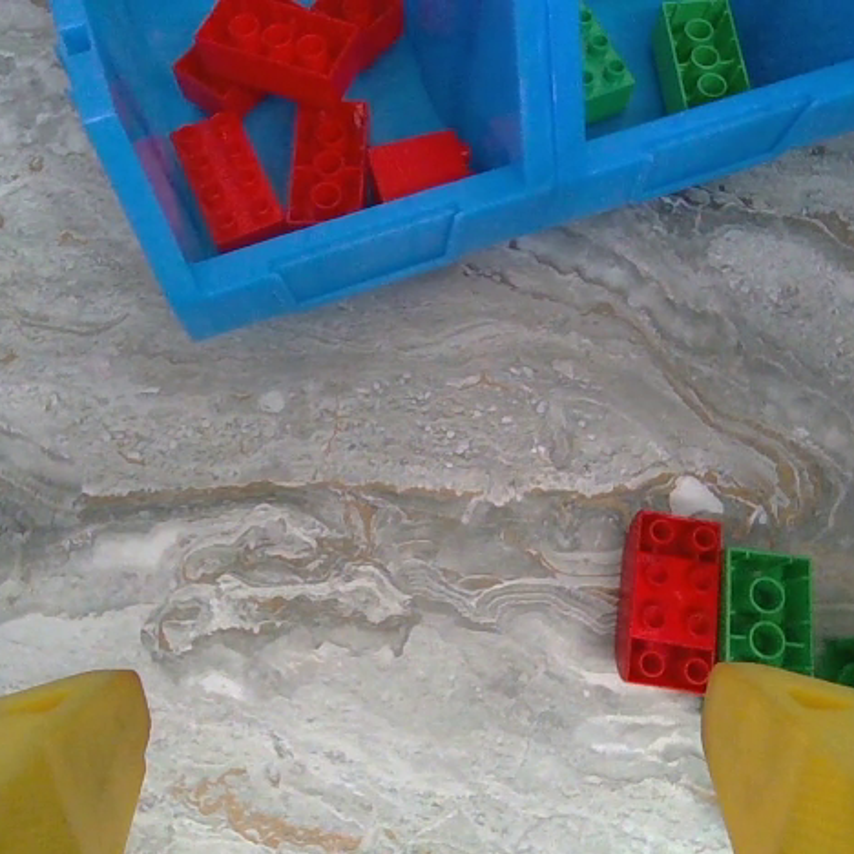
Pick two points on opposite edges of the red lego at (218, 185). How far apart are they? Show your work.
True span ≈ 3.1 cm
Endpoints: (196, 195), (261, 167)
Apparent span = √((261 - 196)² + (195 - 167)²) = 71 px
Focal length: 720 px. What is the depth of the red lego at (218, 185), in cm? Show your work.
Distance = focal length × true span / apparent span = 720 × 3.1 / 71 = 31.4 cm
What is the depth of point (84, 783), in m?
0.078
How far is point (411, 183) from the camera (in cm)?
29.4
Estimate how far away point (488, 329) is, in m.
0.316
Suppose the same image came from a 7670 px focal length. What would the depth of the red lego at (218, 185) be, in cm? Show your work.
Distance = focal length × true span / apparent span = 7670 × 3.1 / 71 = 334.9 cm
